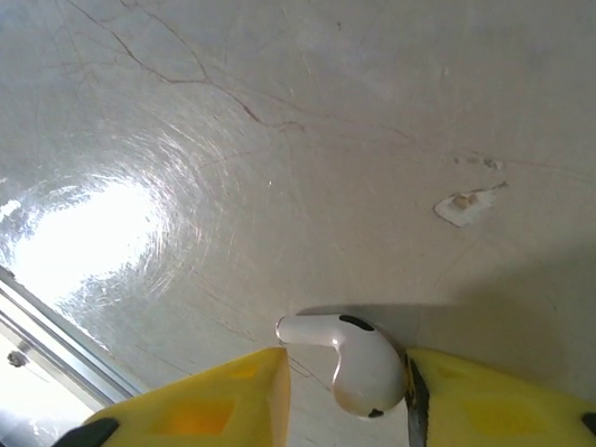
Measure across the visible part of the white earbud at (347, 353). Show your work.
Real span ≈ 2.6 cm
Opposite edges: (312, 315), (394, 405)
Apparent span = √((394 - 312)² + (405 - 315)²) = 122 px
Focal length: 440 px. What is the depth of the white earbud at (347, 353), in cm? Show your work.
Depth = focal length · real span / apparent span = 440 · 2.6 / 122 = 9.4 cm
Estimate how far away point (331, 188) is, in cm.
7.7
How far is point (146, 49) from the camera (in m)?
0.08
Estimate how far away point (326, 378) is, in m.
0.11
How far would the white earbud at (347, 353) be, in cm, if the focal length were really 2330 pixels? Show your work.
Depth = focal length · real span / apparent span = 2330 · 2.6 / 122 = 49.7 cm
